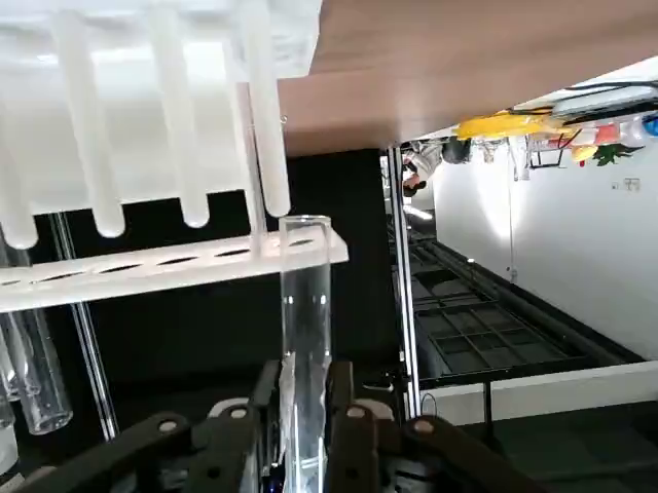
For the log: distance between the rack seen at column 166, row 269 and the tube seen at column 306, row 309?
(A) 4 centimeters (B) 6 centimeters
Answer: B
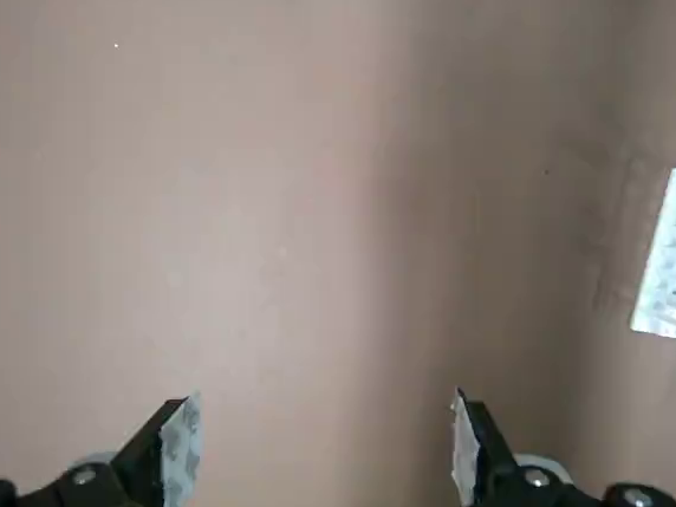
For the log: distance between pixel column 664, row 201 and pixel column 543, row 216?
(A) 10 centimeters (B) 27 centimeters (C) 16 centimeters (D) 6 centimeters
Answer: C
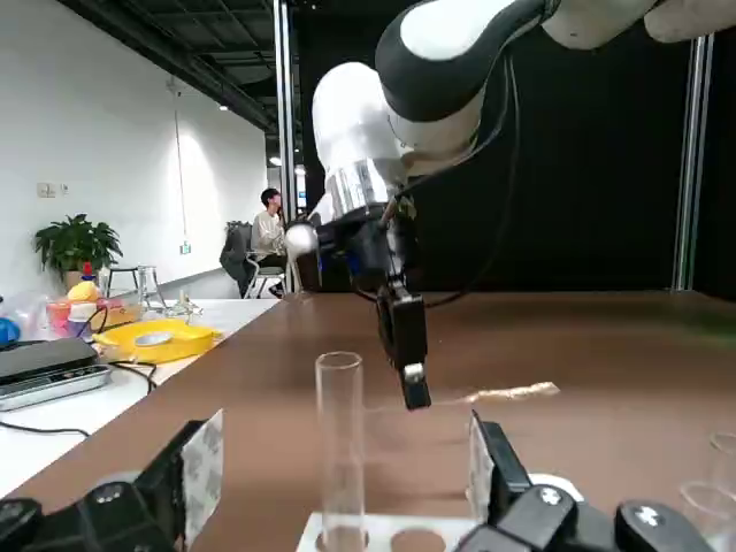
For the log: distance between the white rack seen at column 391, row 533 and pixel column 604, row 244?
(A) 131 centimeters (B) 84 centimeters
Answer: A
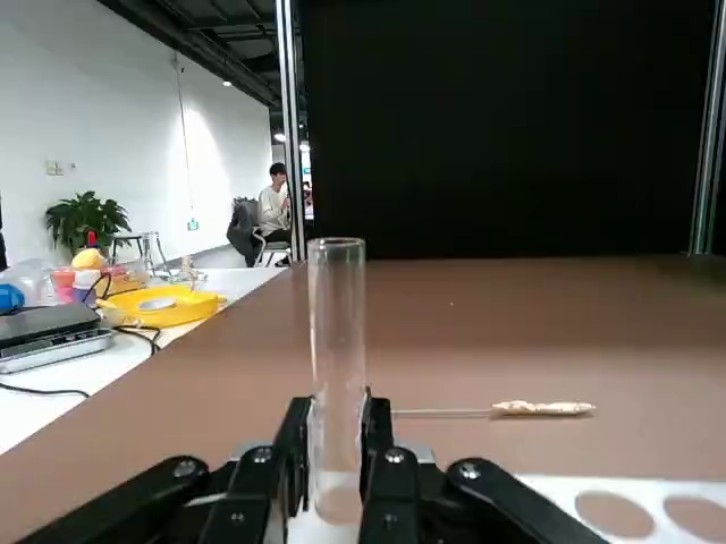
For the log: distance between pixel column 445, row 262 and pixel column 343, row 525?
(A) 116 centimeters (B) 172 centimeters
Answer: A
